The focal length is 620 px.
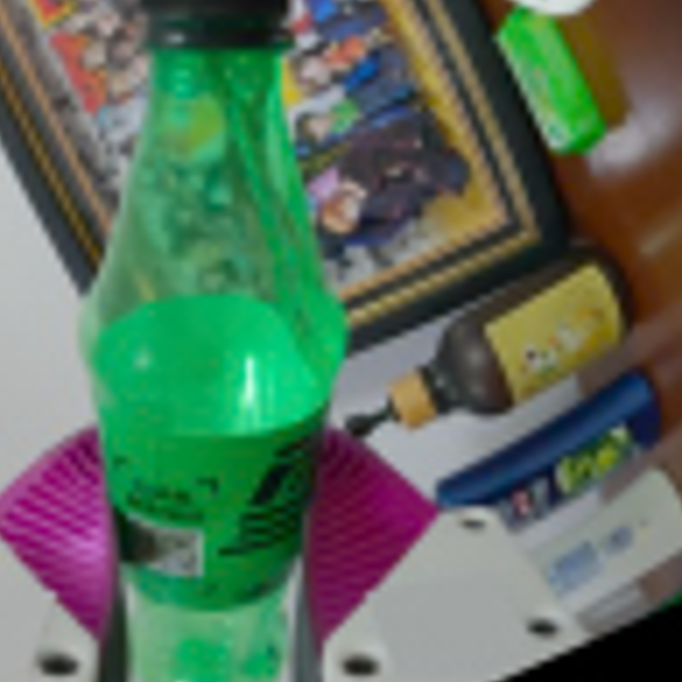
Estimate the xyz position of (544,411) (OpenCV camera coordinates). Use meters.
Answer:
(0.205, 0.078, 0.592)

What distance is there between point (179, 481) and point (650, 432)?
40.2cm

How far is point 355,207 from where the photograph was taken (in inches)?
16.79

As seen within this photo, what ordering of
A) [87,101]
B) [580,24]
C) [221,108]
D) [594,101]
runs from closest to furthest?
[221,108], [580,24], [594,101], [87,101]

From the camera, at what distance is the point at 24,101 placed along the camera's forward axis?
38.4cm

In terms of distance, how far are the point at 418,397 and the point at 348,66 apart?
0.732 feet

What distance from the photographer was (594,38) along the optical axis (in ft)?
0.880

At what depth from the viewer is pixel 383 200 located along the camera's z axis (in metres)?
0.424

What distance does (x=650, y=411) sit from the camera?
405 millimetres

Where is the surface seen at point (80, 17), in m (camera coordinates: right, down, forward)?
(-0.183, -0.229, 0.368)

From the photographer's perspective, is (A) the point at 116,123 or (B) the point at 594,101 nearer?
(B) the point at 594,101

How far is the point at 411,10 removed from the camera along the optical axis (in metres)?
0.365

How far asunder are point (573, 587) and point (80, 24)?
56.0 cm

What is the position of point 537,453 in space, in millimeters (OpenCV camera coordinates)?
(139, 84, 411)

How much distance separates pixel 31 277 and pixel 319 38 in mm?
319

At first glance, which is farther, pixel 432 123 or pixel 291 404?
pixel 432 123

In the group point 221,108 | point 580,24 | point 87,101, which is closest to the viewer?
point 221,108

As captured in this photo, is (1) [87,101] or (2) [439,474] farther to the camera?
(2) [439,474]

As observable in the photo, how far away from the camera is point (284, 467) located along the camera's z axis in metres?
0.111

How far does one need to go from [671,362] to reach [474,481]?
15.4 cm

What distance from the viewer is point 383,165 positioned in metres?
0.413

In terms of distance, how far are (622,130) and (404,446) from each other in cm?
37.0

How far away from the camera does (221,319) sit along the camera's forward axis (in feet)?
0.320
